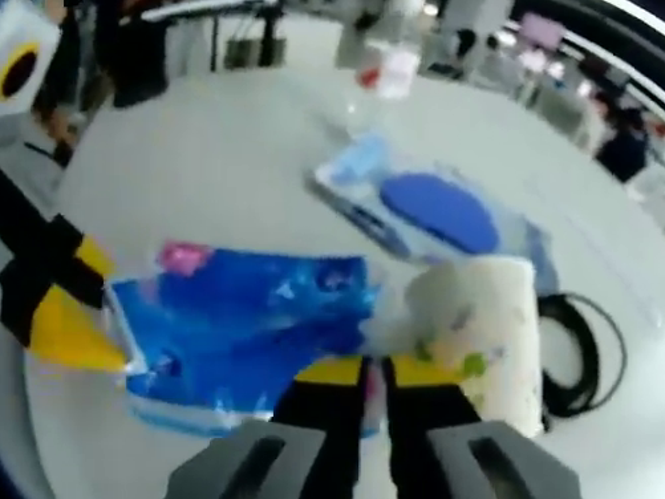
Question: How far into the scene is the crinkled blue plastic packet near [246, 332], counting from the camera (cm)? Just the number.
Answer: 13.2

Question: Seen from the camera, which is farther off, the point at [382, 421] or the point at [218, 166]?
Answer: point at [218, 166]

Question: Compute the depth of the point at [389, 182] in camera coordinates. Use cm. Just the number.
Answer: 23.2

Question: Determine the distance from the crinkled blue plastic packet near [246, 332] to the point at [554, 246]. Use cm. Just the number.
Answer: 29.5

Question: The point at [566, 106] or the point at [493, 102]: which one is farther away from the camera?
Answer: point at [566, 106]

